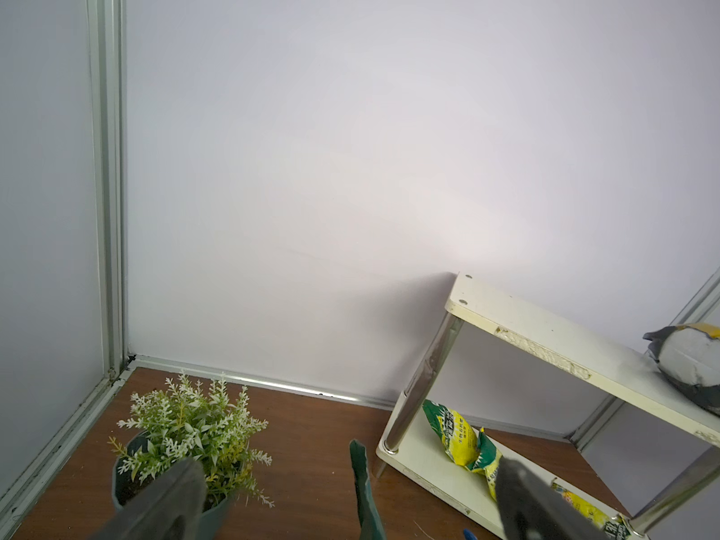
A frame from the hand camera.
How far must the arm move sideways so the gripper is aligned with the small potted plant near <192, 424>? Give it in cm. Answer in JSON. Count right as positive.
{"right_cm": -17.1}
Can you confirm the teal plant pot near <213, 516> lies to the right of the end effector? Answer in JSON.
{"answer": false}
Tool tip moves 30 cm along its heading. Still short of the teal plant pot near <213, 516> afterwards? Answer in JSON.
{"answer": false}
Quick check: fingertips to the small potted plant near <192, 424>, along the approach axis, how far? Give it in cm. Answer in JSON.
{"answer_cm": 17.9}
